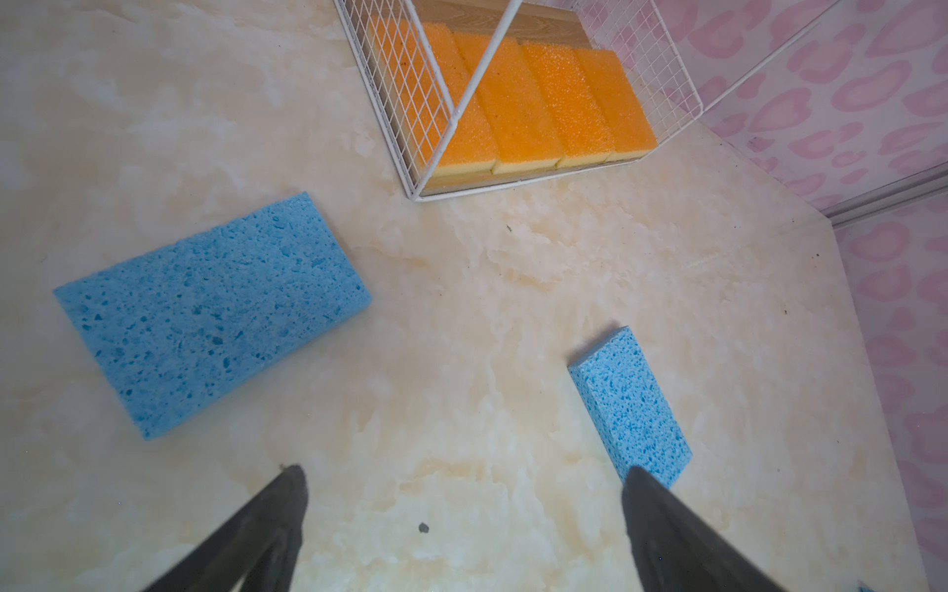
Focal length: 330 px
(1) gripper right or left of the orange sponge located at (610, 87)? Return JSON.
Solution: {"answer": "left"}
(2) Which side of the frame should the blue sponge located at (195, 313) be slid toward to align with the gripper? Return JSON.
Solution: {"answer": "right"}
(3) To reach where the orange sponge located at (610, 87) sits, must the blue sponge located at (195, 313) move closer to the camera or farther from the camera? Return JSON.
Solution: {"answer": "farther"}
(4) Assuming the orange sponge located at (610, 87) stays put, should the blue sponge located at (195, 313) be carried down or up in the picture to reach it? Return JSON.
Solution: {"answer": "up"}
